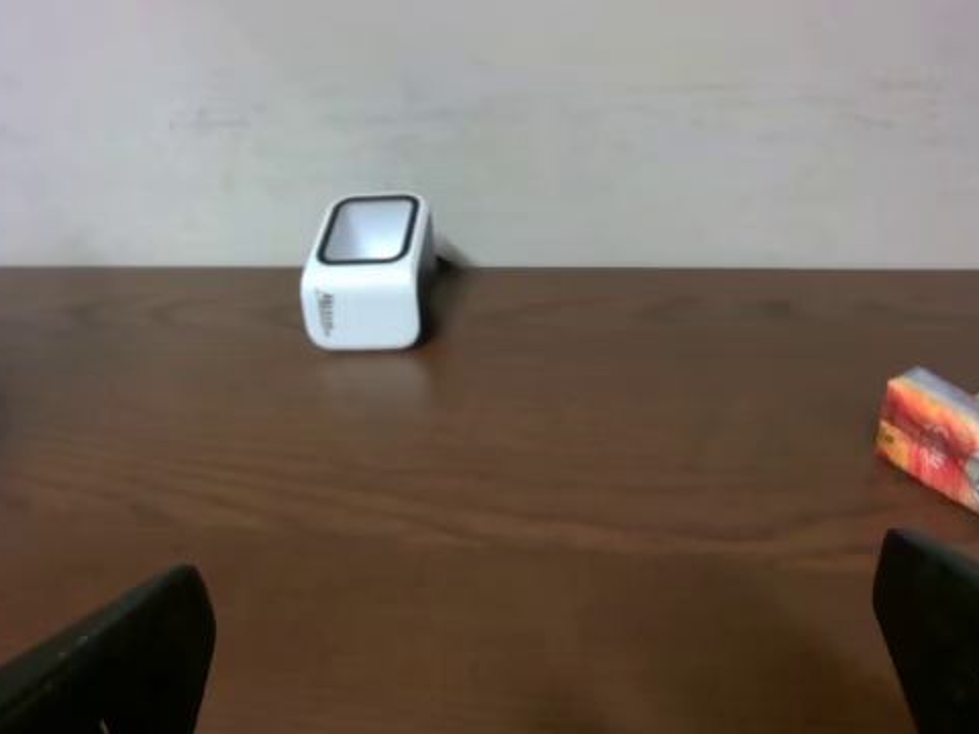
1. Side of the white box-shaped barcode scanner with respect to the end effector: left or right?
For alignment with the white box-shaped barcode scanner, the direction of travel is left.
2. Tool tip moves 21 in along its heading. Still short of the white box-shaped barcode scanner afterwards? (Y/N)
N
